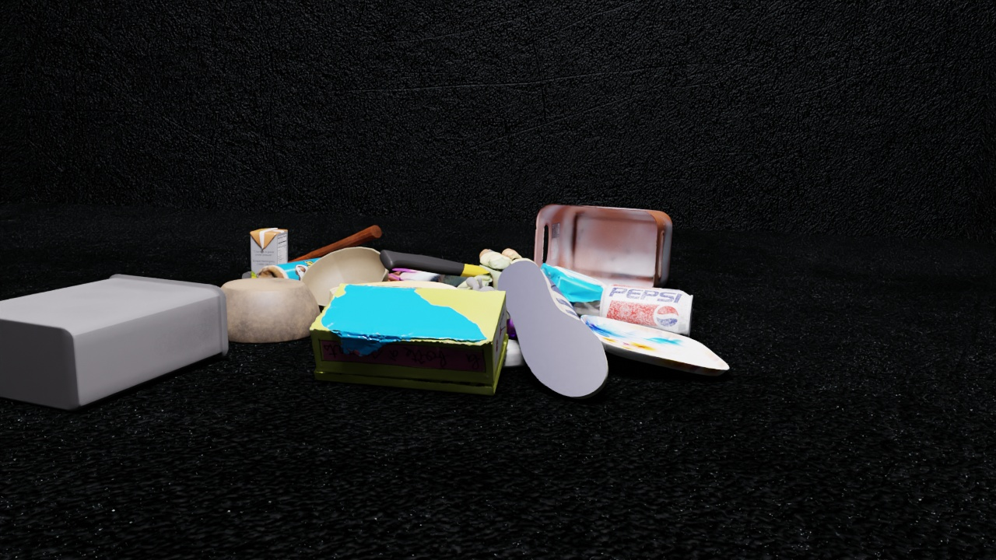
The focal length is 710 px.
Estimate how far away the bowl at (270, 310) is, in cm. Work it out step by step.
Edges: (226, 310), (319, 310)
Real size ≈ 14.0 cm
Size in the image = 319 − 226 = 93 px
Depth = focal length × real size / size in the image = 710 × 14.0 / 93 = 106.9 cm
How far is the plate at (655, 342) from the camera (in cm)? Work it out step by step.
Edges: (594, 333), (728, 364)
Real size ≈ 18.9 cm
Size in the image = √((728 − 594)² + (364 − 333)²) = 138 px
Depth = focal length × real size / size in the image = 710 × 18.9 / 138 = 97.2 cm
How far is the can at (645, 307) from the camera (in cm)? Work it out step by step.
Edges: (601, 295), (691, 315)
Real size ≈ 14.3 cm
Size in the image = √((691 − 601)² + (315 − 295)²) = 92 px
Depth = focal length × real size / size in the image = 710 × 14.3 / 92 = 110.4 cm
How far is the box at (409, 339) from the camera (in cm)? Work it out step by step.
Edges: (310, 326), (507, 341)
Real size ≈ 24.0 cm
Size in the image = √((507 − 310)² + (341 − 326)²) = 198 px
Depth = focal length × real size / size in the image = 710 × 24.0 / 198 = 86.1 cm
